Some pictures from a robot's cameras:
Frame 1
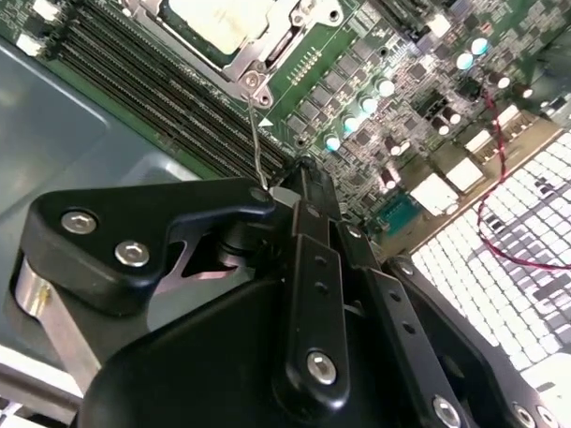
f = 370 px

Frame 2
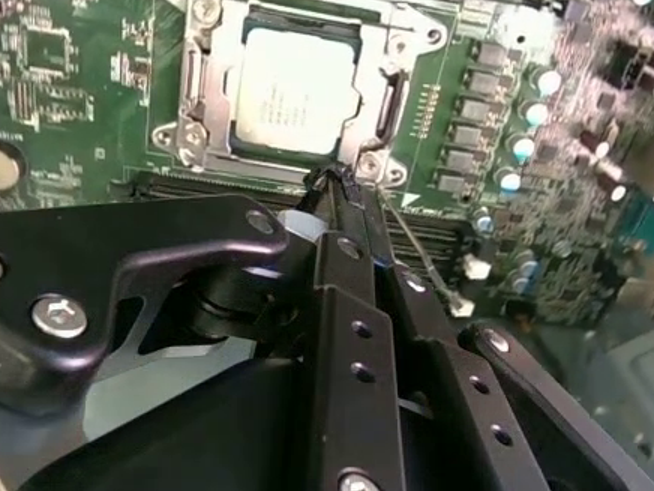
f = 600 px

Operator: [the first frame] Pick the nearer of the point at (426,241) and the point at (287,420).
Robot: The point at (287,420)
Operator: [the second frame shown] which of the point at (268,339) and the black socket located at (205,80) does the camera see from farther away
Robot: The black socket located at (205,80)
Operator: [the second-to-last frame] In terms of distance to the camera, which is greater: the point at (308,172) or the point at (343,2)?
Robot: The point at (343,2)
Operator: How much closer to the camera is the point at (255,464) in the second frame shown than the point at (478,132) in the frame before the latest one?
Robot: 13.1 centimeters
